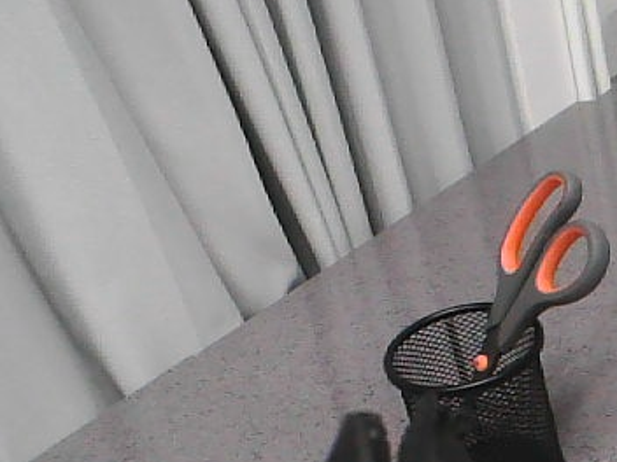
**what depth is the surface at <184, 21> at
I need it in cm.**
~76.3 cm

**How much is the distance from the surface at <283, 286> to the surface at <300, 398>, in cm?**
~24.7 cm

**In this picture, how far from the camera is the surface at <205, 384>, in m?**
~0.710 m

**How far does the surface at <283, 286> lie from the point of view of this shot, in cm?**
~88.6 cm

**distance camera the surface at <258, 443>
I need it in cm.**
~61.2 cm

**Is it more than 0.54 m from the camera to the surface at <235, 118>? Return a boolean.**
true

